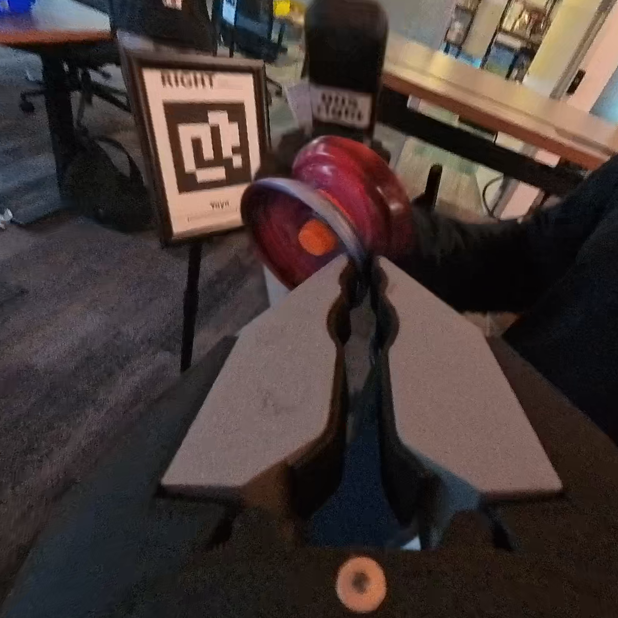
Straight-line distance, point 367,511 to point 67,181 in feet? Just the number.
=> 7.0
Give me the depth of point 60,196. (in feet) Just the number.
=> 6.9
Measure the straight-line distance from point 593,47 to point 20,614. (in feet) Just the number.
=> 11.2
